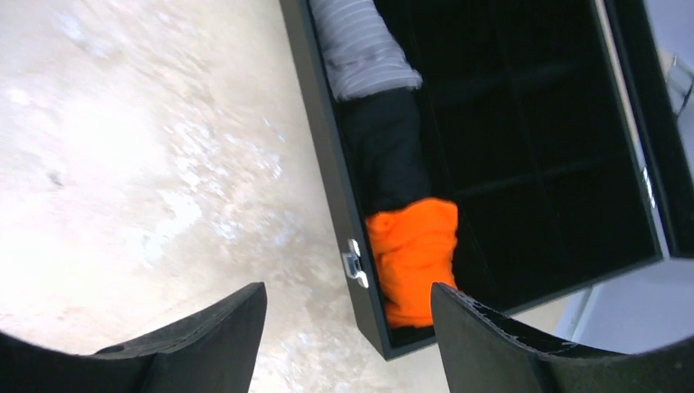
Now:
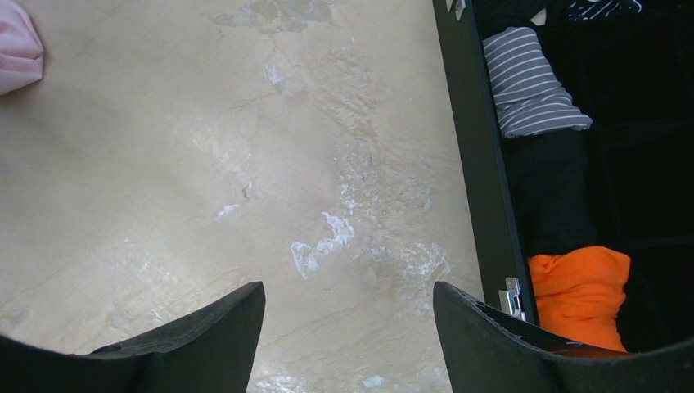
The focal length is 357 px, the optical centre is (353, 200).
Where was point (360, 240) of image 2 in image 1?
[208, 218]
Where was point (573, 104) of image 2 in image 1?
[405, 62]
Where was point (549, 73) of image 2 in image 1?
[384, 32]
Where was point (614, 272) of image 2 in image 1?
[445, 221]
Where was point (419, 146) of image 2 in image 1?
[264, 112]
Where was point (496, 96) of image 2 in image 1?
[331, 57]
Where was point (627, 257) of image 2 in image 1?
[454, 207]
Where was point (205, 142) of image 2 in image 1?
out of view
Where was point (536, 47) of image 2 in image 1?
[370, 4]
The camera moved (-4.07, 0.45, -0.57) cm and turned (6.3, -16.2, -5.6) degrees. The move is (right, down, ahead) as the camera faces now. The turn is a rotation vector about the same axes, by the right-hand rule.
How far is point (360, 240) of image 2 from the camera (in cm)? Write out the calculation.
In image 1: (208, 218)
Lens distortion: small
Without the rotation = (208, 218) rotated by (-6.3, 16.2, 5.6) degrees = (312, 247)
Parallax in x = 312 - 360 = -48 px
Pixels from centre = 312 - 353 = -41 px
Depth = (focal length * move right - pixels from centre * move ahead) / parallax = (357 * (-4.07) - (-41) * (-0.57)) / (-48) = (-1452.99 - 23.37) / (-48) = -1476.36 / (-48) = 30.8 cm
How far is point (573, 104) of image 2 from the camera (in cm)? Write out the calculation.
In image 1: (405, 62)
Lens distortion: small
Without the rotation = (405, 62) rotated by (-6.3, 16.2, 5.6) degrees = (524, 106)
Parallax in x = 524 - 573 = -49 px
Pixels from centre = 524 - 353 = 171 px
Depth = (focal length * move right - pixels from centre * move ahead) / parallax = (357 * (-4.07) - 171 * (-0.57)) / (-49) = (-1452.99 - (-97.47)) / (-49) = -1355.52 / (-49) = 27.7 cm
